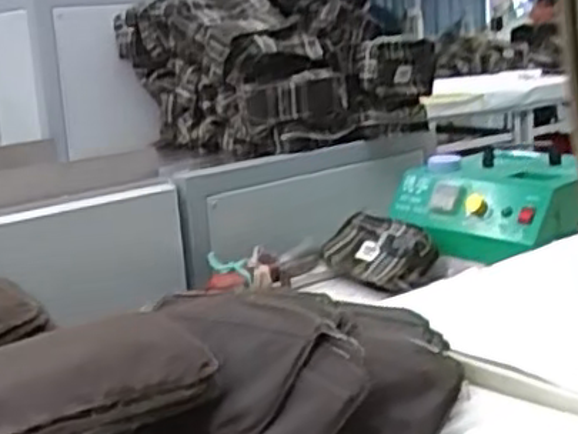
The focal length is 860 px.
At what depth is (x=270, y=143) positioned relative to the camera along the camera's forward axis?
63.16 inches

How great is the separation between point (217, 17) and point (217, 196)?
1.399ft

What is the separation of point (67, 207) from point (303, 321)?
725 millimetres

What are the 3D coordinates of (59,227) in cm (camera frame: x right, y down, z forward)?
(-34.5, 1.6, 127.2)

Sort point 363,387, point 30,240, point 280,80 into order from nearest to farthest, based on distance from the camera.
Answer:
point 363,387 → point 30,240 → point 280,80

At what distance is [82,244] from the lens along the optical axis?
1305mm

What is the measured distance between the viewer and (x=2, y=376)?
58.1 centimetres

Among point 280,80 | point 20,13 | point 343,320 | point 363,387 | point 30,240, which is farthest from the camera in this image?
point 20,13

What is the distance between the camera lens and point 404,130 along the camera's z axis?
1.732 metres

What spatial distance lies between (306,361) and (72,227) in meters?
0.737

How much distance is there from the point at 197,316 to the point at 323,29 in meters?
1.175

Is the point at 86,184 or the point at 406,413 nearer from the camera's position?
the point at 406,413

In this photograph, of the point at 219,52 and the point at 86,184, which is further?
the point at 219,52

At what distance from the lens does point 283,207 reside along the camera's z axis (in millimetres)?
1579

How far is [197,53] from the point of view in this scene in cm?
173.0

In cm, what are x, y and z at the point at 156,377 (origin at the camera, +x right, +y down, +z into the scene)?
(-9.4, 11.3, 60.7)

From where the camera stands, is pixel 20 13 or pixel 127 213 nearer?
pixel 127 213

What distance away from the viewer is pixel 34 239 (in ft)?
4.115

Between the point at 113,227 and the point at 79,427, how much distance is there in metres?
0.801

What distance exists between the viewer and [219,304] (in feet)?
2.371

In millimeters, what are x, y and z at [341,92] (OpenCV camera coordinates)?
(100, -237, 1625)

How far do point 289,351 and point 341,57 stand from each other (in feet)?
3.903

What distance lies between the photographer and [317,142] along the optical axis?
164.7cm
